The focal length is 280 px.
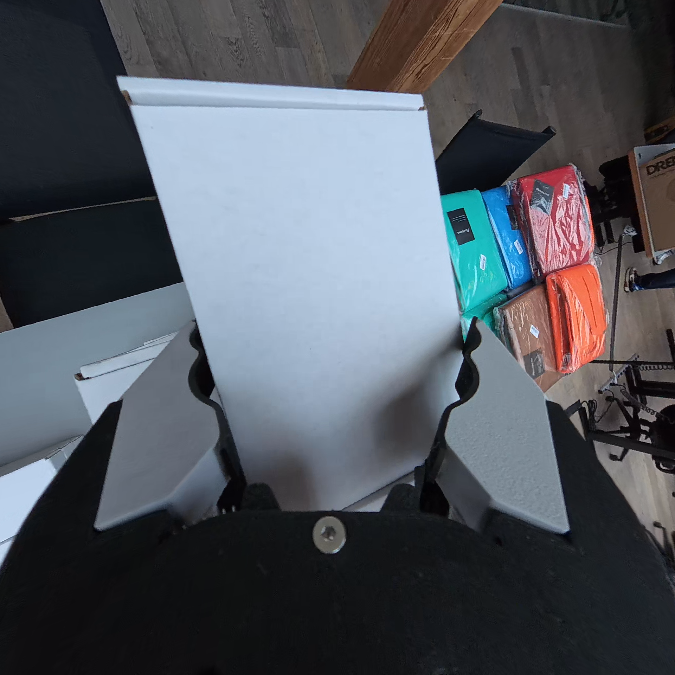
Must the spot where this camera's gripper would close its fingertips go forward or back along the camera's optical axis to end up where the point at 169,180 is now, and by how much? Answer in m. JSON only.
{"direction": "back", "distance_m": 0.071}

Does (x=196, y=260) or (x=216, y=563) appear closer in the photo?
(x=216, y=563)

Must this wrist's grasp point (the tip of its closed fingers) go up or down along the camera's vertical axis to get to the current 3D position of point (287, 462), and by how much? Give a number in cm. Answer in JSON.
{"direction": "down", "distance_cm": 5.9}

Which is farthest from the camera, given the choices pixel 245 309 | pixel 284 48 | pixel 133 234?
pixel 284 48

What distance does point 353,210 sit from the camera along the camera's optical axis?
0.10 m

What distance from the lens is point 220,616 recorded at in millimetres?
41

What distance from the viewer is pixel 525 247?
1.02 m

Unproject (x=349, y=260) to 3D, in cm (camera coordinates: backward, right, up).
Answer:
(-10.3, 0.4, 2.8)

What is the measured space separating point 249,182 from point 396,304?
6.6 cm

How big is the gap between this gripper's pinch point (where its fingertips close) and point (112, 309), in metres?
0.77

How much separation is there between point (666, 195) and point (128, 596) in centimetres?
300.1

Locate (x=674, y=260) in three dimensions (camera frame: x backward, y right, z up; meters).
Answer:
(-3.752, 4.469, 1.022)

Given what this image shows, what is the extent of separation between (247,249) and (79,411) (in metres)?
0.83

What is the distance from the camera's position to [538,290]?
0.97 meters

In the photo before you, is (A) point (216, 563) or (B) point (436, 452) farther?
(B) point (436, 452)

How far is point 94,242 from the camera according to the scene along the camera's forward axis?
83.4 centimetres

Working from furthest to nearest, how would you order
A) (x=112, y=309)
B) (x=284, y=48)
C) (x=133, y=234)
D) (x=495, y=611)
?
(x=284, y=48) > (x=133, y=234) > (x=112, y=309) > (x=495, y=611)

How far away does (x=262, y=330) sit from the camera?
9.4 cm

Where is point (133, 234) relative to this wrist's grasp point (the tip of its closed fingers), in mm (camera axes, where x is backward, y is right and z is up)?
(-721, -629, 304)

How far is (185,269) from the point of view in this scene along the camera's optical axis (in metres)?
0.09

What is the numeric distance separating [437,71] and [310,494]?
4.016ft

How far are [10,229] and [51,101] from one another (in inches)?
16.90

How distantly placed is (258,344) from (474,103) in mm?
3136

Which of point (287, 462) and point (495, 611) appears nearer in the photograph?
point (495, 611)

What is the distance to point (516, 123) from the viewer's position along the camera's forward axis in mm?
2523

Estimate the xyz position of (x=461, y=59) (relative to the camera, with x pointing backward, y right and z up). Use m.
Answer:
(-2.260, 0.986, 2.218)

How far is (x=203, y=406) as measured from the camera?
8.1cm
